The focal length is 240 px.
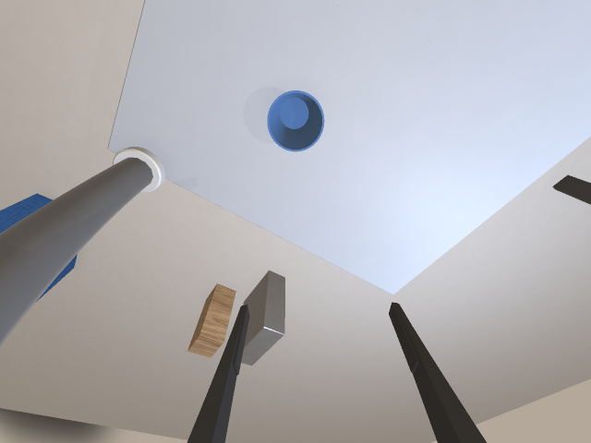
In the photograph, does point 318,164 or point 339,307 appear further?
point 339,307

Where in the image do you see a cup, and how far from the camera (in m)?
[295, 121], 0.440 m

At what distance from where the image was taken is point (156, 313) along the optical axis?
191.3cm

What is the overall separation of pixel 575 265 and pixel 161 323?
129.01 inches

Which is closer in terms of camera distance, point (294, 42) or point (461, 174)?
point (294, 42)

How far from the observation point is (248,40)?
0.378m

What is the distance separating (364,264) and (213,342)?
1.238 metres

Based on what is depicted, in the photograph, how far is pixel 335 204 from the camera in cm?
53.9

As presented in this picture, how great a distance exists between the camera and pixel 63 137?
3.894 ft

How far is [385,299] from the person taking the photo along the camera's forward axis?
1904 mm

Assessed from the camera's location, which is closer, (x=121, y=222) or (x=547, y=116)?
(x=547, y=116)

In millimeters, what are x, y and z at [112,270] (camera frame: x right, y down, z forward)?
(-1292, 348, 1662)

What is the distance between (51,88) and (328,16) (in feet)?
4.577

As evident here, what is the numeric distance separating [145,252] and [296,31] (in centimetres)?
165.7

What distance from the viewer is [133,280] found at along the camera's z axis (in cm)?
171.4

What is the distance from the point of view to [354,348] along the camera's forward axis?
89.10 inches

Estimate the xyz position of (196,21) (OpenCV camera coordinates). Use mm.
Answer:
(-153, -308, 364)

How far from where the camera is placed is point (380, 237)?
0.592 metres
